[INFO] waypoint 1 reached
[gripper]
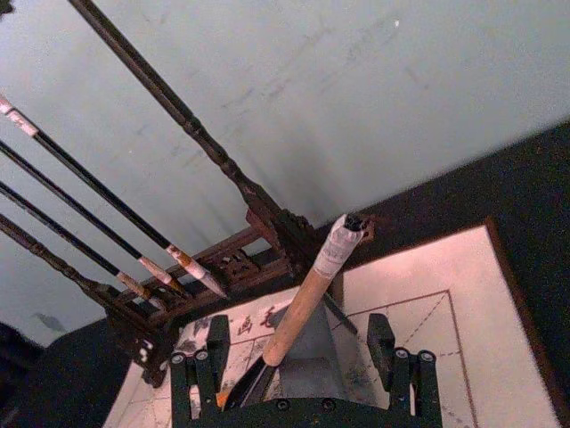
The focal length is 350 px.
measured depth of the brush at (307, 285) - 0.19 meters
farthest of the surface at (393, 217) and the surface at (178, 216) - the surface at (178, 216)
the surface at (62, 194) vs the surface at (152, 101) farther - the surface at (152, 101)
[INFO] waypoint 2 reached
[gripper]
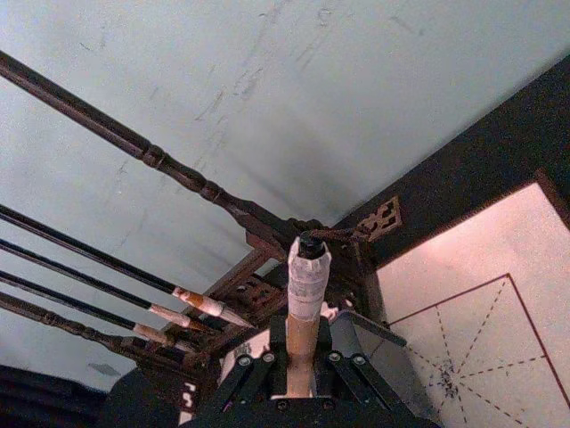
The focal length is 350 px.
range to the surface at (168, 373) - 0.39 meters
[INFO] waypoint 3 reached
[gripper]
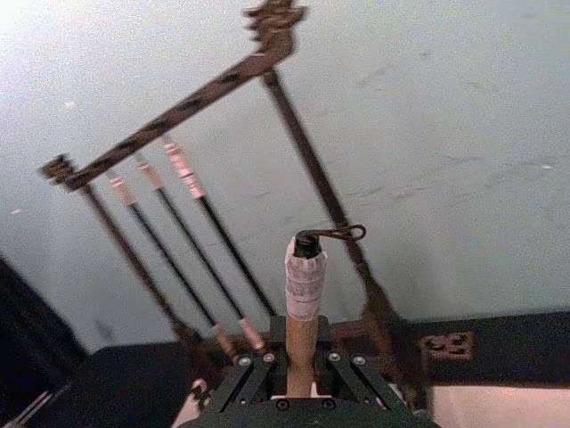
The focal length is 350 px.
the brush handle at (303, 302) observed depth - 0.12 meters
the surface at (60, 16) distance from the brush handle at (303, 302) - 0.49 meters
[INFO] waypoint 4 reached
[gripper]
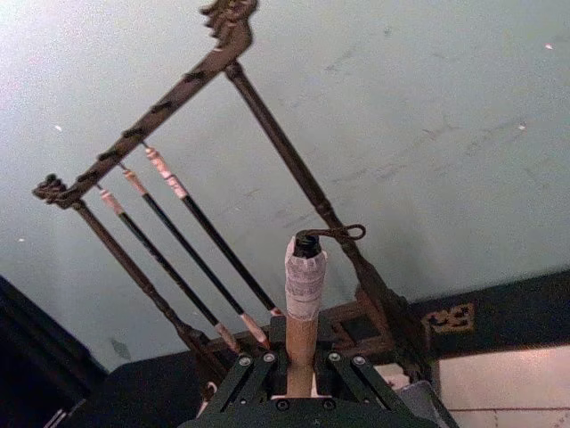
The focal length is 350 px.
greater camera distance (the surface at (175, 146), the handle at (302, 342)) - the surface at (175, 146)
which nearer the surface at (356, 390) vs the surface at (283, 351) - the surface at (356, 390)
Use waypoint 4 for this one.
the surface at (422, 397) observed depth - 0.25 meters
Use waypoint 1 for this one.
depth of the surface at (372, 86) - 0.32 meters
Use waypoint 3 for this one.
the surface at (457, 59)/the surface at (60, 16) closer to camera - the surface at (457, 59)
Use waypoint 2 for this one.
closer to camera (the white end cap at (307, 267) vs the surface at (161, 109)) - the white end cap at (307, 267)
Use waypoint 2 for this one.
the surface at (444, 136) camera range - 0.32 meters
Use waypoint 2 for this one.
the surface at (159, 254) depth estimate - 0.47 meters
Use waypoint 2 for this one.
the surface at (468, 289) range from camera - 0.23 meters
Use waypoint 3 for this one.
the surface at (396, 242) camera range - 0.39 meters
